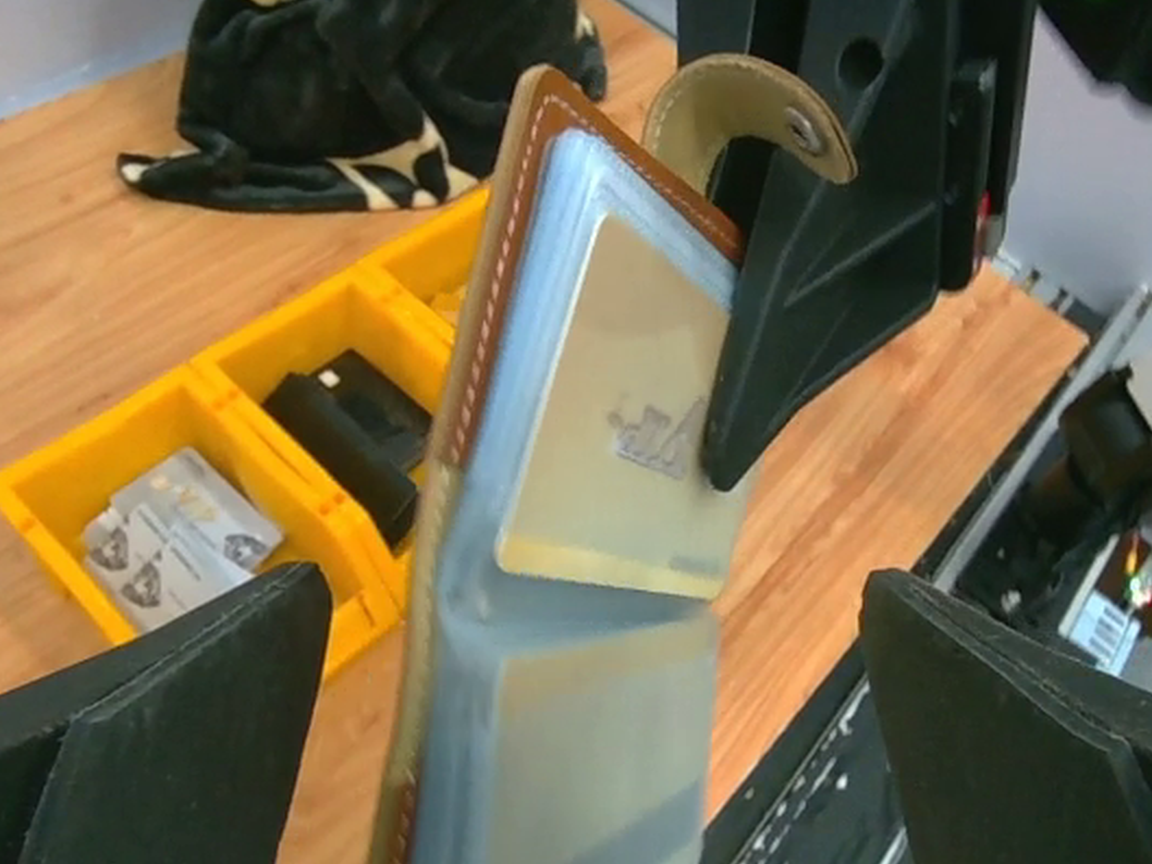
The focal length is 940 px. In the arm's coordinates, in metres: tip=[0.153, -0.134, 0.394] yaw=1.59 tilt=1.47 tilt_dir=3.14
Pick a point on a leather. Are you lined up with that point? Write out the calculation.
Leather: pixel (730, 96)
Where the gripper would land if lowered straight down: (585, 577)
Error right in the picture: about 0.020 m
Error up in the picture: about 0.085 m
Picture right, in the arm's axes = (cos(yaw), sin(yaw)) = (cos(1.59), sin(1.59)) = (-0.019, 1.000)
Picture up, in the arm's axes = (-sin(yaw), cos(yaw)) = (-1.000, -0.019)
Move = error right * picture right + error up * picture up = 0.020 * (-0.019, 1.000) + 0.085 * (-1.000, -0.019) = (-0.085, 0.018) m
New position = tip + move = (0.153, -0.134) + (-0.085, 0.018) = (0.068, -0.116) m
Length of the move = sqrt((-0.085)^2 + 0.018^2) = 0.087 m
Lined up (within 0.02 m)? 0.087 >= 0.02, so no
